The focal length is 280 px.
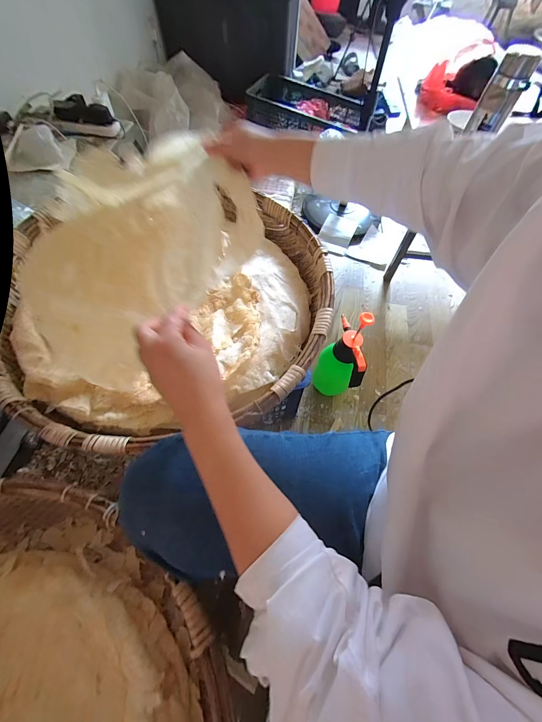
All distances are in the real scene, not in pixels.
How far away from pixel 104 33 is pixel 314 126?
3.111 feet

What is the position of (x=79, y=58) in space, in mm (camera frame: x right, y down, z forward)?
(-782, -1240, 1150)

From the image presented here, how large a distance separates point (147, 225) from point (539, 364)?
0.490m

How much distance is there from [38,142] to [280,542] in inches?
42.65

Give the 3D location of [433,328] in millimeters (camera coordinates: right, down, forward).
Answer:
(629, -126, 1089)

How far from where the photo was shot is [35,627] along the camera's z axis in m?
0.391

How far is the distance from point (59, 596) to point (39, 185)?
0.946m

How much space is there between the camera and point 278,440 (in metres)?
0.401

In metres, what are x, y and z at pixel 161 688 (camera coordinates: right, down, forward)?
(-0.140, 0.422, 0.362)

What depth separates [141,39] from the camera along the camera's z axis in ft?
3.951

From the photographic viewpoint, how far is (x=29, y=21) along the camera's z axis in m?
1.020

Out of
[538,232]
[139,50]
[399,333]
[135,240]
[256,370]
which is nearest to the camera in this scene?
[538,232]

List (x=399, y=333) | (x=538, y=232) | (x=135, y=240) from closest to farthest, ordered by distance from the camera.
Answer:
(x=538, y=232) → (x=135, y=240) → (x=399, y=333)

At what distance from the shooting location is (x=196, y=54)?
150.8 centimetres

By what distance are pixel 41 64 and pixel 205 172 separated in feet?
4.638

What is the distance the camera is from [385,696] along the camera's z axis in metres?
0.153

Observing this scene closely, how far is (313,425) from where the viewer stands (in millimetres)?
911

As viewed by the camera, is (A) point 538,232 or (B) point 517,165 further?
(B) point 517,165

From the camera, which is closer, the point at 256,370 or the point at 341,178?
the point at 341,178

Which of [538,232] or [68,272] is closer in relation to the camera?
[538,232]

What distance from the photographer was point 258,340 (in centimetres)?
54.2

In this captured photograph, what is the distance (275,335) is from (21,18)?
60.93 inches

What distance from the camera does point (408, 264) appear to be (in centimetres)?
124.1
